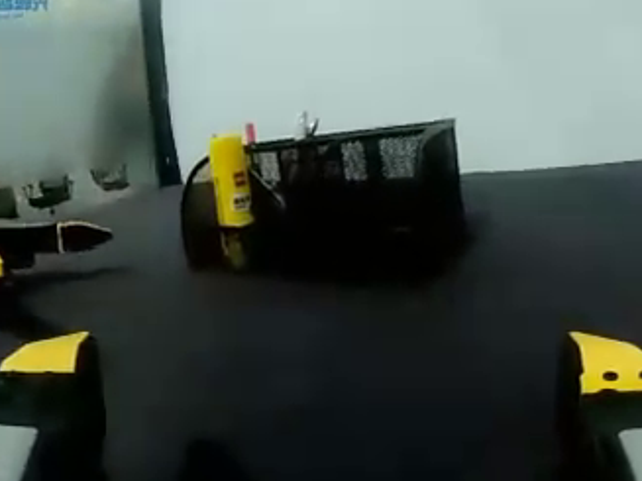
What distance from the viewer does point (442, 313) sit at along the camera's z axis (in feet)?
0.738

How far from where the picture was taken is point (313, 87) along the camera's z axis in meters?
0.765

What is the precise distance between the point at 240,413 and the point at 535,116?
0.573 meters

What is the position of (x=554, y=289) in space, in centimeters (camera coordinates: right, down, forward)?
(13.5, 3.5, 21.7)

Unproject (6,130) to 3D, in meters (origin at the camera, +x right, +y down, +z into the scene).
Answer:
(-0.760, -0.215, 0.764)

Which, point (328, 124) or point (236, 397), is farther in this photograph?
point (328, 124)

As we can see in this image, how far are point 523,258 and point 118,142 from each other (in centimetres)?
105.0

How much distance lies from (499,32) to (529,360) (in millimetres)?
543

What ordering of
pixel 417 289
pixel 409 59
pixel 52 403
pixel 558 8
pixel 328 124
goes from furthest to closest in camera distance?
pixel 328 124
pixel 409 59
pixel 558 8
pixel 417 289
pixel 52 403

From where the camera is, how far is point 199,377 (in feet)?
0.645

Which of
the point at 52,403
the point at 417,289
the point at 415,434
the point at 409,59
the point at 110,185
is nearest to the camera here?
the point at 52,403

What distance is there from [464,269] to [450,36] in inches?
18.25

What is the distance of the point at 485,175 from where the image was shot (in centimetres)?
59.1

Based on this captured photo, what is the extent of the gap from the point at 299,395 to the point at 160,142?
1082mm

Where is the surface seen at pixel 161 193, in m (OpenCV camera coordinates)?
(-0.388, -0.103, 0.959)

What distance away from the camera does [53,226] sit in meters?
0.313

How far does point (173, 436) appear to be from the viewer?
0.151 metres

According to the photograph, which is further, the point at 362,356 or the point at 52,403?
the point at 362,356

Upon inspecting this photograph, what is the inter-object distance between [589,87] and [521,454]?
557mm

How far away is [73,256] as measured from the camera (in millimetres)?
458

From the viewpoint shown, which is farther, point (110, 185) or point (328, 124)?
point (110, 185)

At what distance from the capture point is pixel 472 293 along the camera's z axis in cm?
24.0

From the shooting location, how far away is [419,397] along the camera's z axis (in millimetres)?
160
